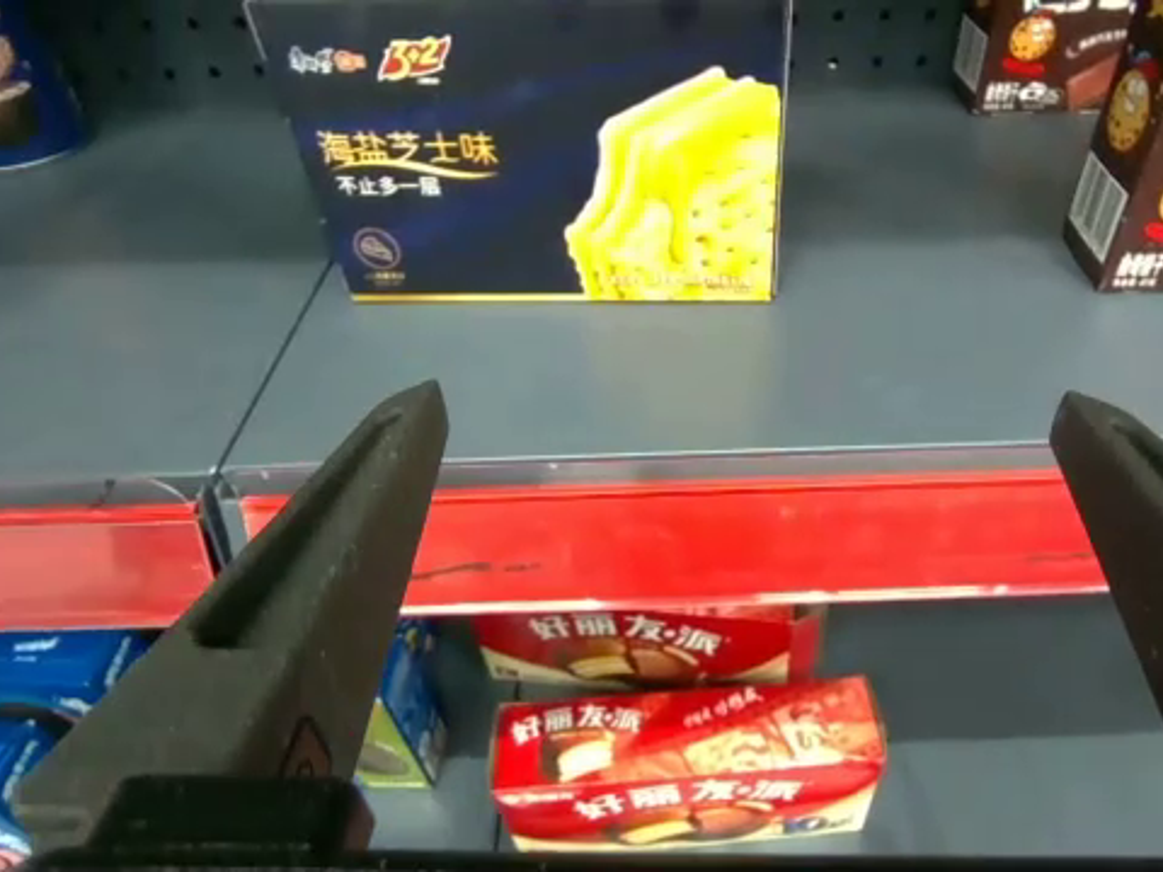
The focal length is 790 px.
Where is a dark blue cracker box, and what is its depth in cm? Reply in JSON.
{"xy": [543, 146], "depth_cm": 25.5}
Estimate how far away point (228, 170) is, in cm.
36.9
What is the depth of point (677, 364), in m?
0.266
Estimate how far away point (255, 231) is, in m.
0.332
